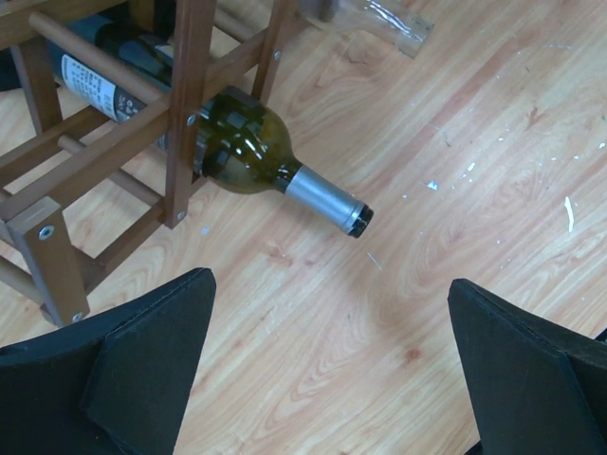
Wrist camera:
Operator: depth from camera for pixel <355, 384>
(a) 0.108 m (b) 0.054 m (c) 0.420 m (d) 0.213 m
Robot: (c) 0.420 m
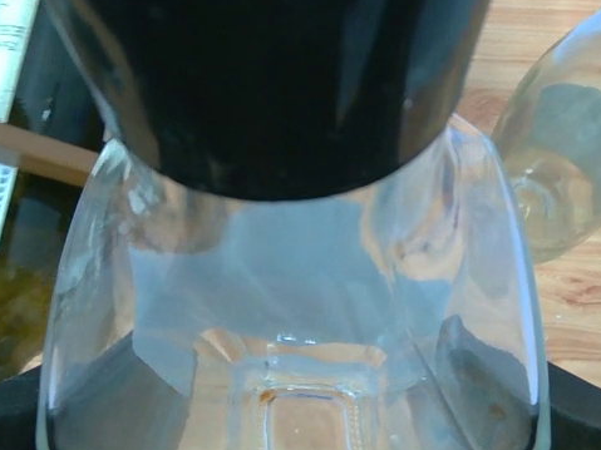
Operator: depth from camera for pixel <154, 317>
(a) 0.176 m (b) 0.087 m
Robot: (b) 0.087 m
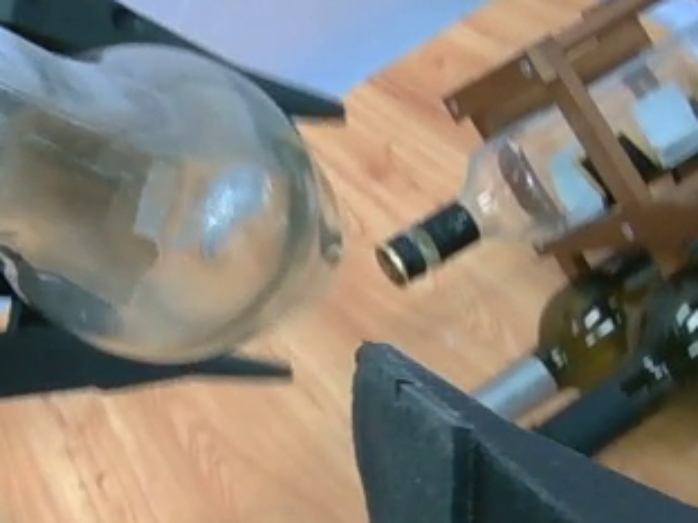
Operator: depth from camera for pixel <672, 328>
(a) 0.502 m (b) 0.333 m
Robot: (a) 0.502 m
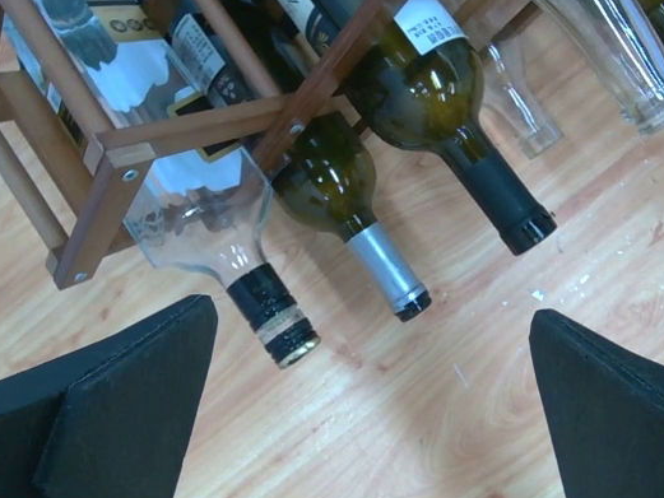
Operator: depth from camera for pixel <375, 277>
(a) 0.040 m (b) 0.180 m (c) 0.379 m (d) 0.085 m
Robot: (c) 0.379 m
